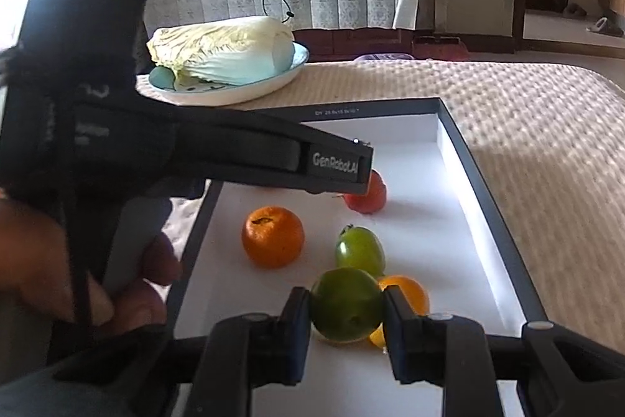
[request] Suppose a depth-based mist overlay is applied to the picture. Which of the mandarin seen at (271, 236) or the round green fruit seen at (345, 305) would be hidden less by the mist? Format: JSON
[reply] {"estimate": "the round green fruit"}
[request] Towing the round green fruit seen at (345, 305) and the green tomato seen at (359, 251) away from the lens together, is the round green fruit seen at (345, 305) the trailing one? Format: JSON
[reply] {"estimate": "yes"}
